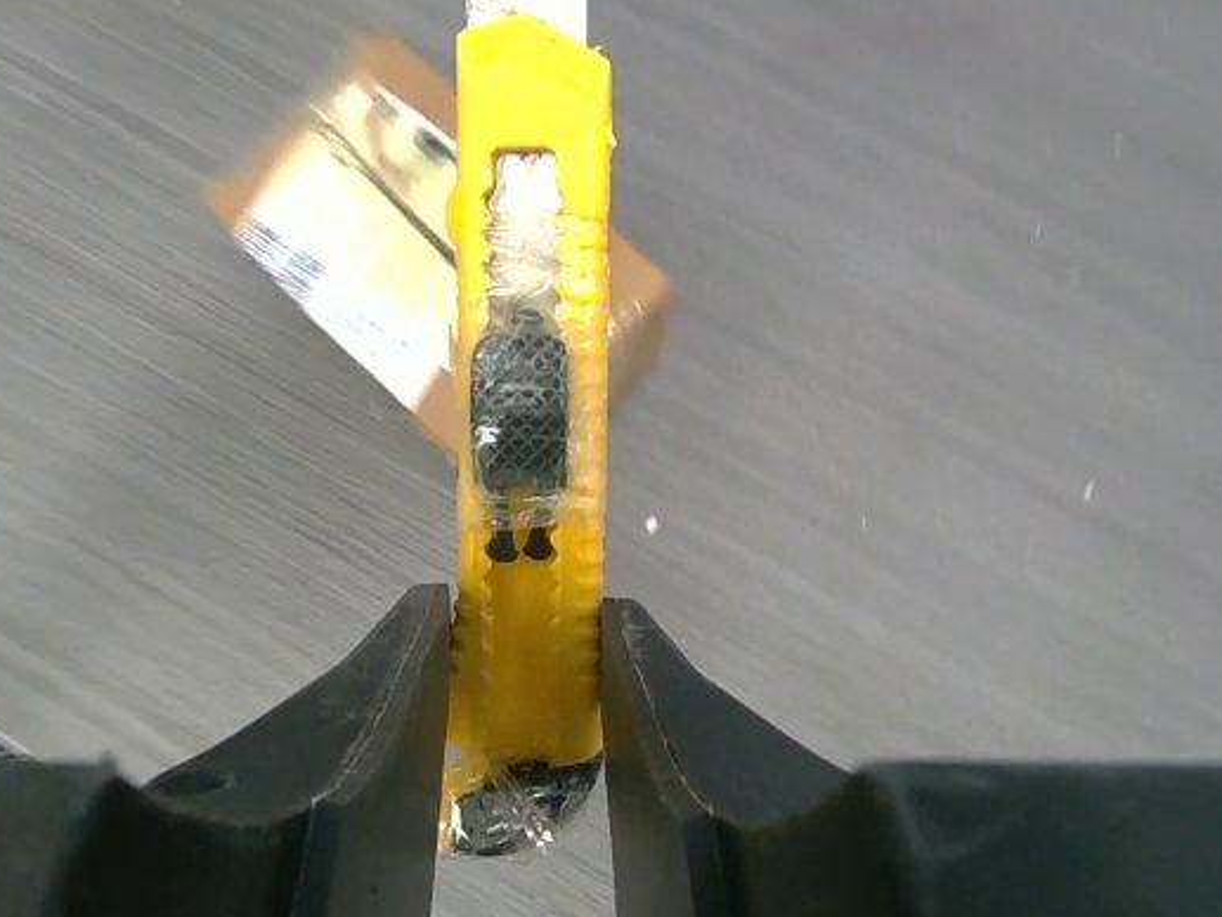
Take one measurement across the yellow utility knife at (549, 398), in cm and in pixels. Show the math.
Actual size ≈ 2.1 cm
Opposite edges: (459, 397), (606, 399)
Apparent size = √((606 − 459)² + (399 − 397)²) = 147 px
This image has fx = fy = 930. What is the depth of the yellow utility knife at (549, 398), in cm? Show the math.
Depth = focal length × actual size ÷ apparent size = 930 × 2.1 ÷ 147 = 13.3 cm
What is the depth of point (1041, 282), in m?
0.375
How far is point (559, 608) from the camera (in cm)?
13.6
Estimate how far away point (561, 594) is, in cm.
13.5
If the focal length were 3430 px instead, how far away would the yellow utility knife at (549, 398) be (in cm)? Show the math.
Depth = focal length × actual size ÷ apparent size = 3430 × 2.1 ÷ 147 = 49.0 cm
